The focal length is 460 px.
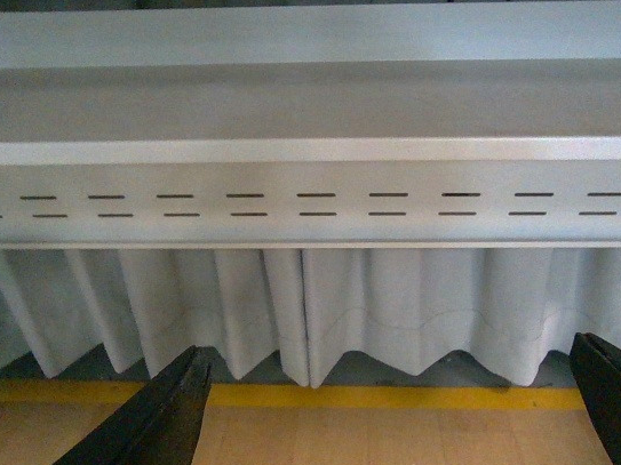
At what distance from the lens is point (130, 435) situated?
0.07 meters

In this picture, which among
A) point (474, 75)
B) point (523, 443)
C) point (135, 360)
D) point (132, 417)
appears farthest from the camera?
point (135, 360)

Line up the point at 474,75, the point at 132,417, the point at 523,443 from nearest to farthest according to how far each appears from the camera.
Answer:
1. the point at 132,417
2. the point at 474,75
3. the point at 523,443

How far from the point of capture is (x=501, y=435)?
707 millimetres

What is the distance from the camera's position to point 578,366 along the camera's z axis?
0.306 ft

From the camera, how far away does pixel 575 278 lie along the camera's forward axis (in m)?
0.78

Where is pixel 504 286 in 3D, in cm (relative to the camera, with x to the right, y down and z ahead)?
(33.7, 9.3, 76.9)

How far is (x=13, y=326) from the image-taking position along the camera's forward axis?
2.620ft

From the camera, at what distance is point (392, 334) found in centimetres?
74.2

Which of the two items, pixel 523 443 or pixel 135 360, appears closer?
pixel 523 443

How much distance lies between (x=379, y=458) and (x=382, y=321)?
0.21 metres

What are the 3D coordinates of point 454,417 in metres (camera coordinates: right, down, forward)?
(0.242, 0.312, 0.740)

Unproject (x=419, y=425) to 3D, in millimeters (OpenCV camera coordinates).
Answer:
(181, 323, 737)

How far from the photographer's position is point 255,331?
2.538ft

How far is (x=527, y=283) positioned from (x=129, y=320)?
0.68 m

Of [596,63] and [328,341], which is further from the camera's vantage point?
[328,341]

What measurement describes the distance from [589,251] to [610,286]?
0.07 m

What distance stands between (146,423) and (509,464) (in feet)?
2.49

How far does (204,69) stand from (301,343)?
1.427 ft

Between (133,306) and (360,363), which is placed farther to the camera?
(360,363)

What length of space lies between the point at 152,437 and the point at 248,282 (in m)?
0.66

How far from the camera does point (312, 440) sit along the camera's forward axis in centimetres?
73.2

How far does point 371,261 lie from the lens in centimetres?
71.6
